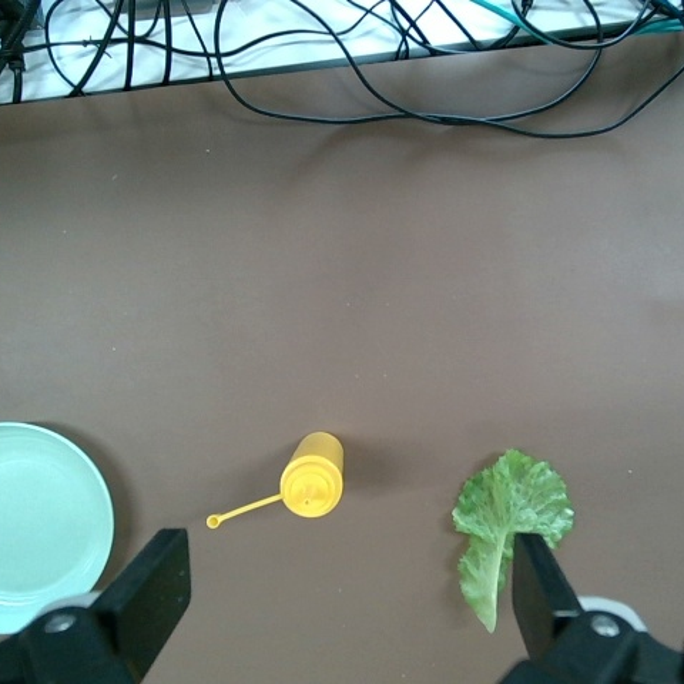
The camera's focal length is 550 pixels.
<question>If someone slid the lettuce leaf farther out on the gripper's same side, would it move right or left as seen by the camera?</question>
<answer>Right.</answer>
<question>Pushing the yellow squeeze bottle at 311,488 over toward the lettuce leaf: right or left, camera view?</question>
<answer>Right.</answer>
